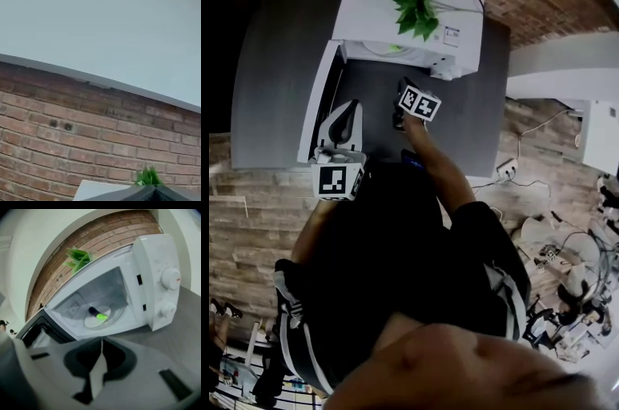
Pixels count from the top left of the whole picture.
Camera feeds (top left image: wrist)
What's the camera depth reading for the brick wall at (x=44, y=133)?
About 26.4 in.
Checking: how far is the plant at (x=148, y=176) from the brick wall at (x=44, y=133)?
About 20.3 in.
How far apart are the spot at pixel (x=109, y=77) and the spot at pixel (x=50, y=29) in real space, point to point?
About 14.4 in.
